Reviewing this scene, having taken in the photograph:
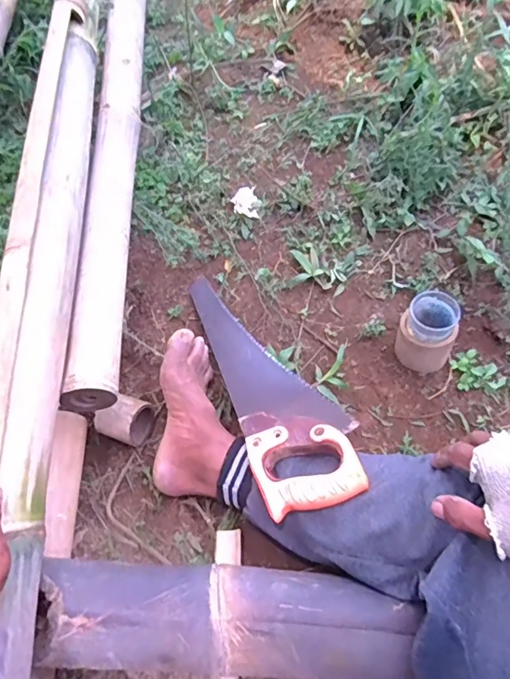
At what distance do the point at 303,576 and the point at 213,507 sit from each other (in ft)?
0.56

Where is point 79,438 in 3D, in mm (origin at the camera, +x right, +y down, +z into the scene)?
(-241, 136, 694)

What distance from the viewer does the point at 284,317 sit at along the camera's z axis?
2.687 feet

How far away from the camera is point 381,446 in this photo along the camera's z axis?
703 millimetres

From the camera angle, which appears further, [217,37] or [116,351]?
[217,37]

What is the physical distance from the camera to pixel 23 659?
0.46 metres

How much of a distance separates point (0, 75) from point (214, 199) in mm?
524

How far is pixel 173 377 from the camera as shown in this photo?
0.68m

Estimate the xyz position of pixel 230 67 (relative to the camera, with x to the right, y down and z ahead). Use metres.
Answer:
(-0.054, -0.601, 1.113)

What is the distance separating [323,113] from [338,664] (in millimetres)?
942

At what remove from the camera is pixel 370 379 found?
29.91 inches

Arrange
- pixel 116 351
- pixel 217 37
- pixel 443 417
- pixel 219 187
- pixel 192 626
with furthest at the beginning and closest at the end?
pixel 217 37 > pixel 219 187 > pixel 443 417 > pixel 116 351 > pixel 192 626

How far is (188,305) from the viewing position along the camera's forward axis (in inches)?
32.80

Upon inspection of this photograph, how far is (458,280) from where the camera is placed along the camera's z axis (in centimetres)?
82.5

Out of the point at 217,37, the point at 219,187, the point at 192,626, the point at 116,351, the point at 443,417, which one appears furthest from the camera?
the point at 217,37

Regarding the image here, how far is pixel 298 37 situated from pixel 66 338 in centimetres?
93.0

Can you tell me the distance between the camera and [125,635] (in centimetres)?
48.4

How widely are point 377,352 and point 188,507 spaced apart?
1.193ft

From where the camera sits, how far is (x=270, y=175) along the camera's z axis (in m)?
0.96

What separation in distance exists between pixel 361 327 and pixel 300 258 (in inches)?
6.52

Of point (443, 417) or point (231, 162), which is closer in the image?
point (443, 417)

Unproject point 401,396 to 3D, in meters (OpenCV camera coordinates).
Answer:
(0.215, 0.084, 0.741)

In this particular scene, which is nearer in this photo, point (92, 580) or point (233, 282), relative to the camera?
point (92, 580)
